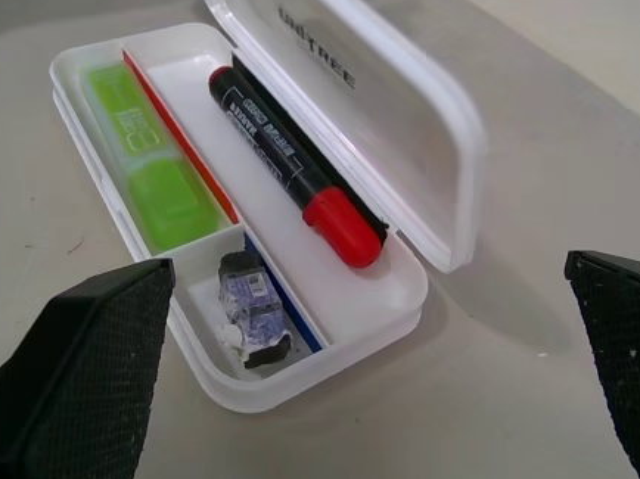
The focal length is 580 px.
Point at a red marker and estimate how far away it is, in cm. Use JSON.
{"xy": [329, 212], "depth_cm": 23.0}
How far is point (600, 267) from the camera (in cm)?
9.3
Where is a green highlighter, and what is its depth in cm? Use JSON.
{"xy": [173, 208], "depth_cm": 22.2}
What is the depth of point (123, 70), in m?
0.27
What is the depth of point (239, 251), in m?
0.23
